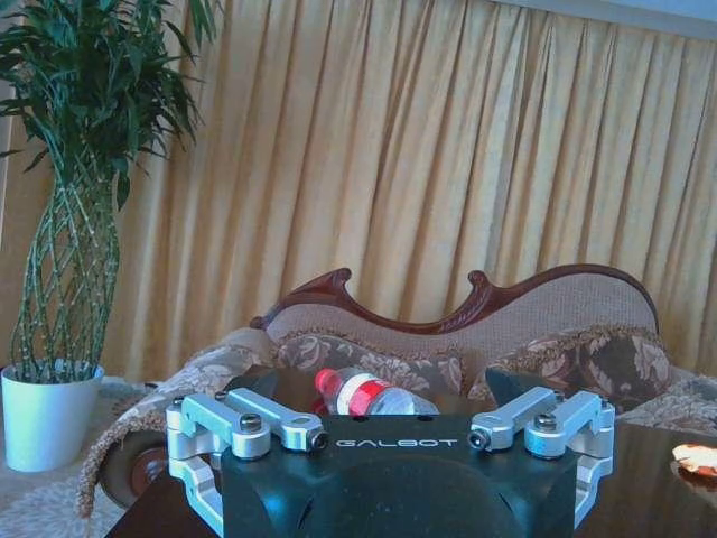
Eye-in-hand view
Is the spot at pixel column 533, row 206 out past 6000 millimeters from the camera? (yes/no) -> No
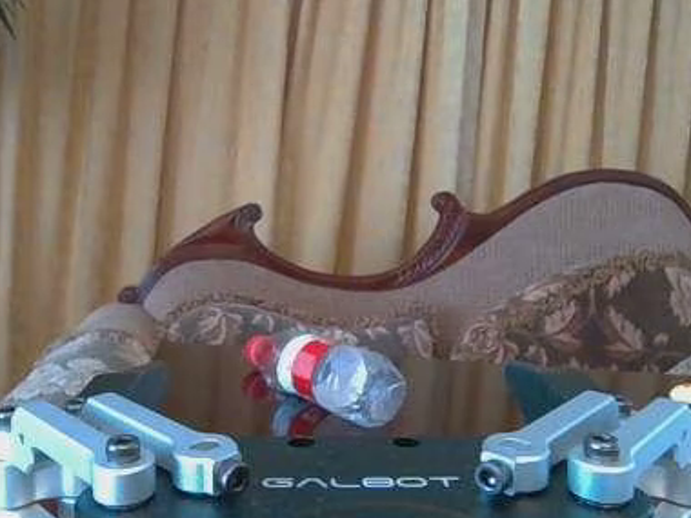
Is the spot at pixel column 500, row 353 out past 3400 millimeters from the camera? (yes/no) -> No
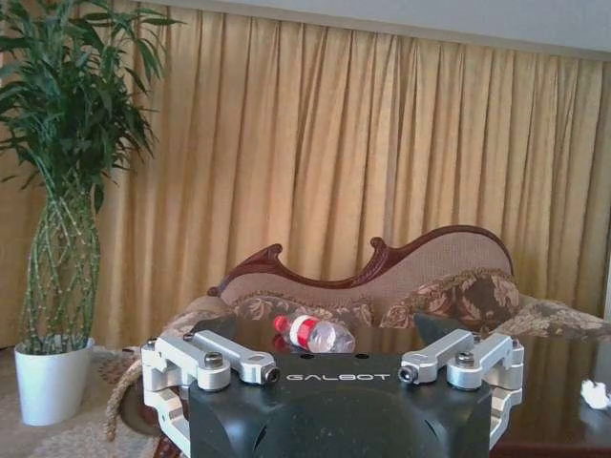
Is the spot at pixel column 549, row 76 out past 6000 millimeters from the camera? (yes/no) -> No
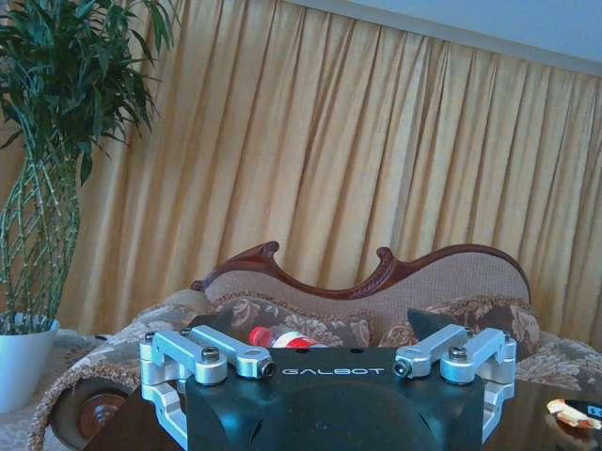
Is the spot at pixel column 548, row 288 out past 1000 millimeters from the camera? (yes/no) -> Yes
